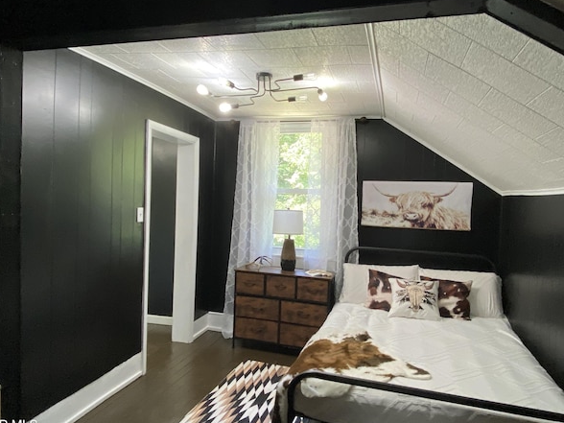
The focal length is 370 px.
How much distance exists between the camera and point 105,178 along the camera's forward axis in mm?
2483

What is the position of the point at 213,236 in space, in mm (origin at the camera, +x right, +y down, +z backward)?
(-755, 276, -4053)

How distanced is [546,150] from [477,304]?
5.94 ft

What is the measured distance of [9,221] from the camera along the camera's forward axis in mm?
1373

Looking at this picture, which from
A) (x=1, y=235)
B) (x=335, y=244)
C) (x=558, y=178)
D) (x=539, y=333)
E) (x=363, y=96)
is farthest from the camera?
(x=335, y=244)

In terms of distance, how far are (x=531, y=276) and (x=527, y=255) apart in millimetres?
175

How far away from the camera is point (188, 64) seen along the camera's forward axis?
7.86 ft

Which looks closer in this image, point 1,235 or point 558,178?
point 1,235

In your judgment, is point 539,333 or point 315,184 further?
point 315,184

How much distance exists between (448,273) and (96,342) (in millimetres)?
2813

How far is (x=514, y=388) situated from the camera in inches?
69.7

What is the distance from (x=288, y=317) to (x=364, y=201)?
1325 millimetres

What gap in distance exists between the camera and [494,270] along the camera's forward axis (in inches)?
127

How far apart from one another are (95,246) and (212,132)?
1.94 meters

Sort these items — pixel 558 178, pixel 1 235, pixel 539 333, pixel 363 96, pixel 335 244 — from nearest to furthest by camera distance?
pixel 1 235, pixel 558 178, pixel 539 333, pixel 363 96, pixel 335 244

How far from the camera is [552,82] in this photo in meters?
1.09

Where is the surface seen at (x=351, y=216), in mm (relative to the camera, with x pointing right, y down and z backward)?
(680, 48, -3567)

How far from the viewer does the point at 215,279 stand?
4.06 meters

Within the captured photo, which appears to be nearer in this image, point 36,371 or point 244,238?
point 36,371

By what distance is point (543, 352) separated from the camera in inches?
85.0

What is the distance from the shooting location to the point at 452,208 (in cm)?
335

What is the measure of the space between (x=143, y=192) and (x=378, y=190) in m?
2.12

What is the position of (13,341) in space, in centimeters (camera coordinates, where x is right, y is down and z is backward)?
(-102, 50, -141)
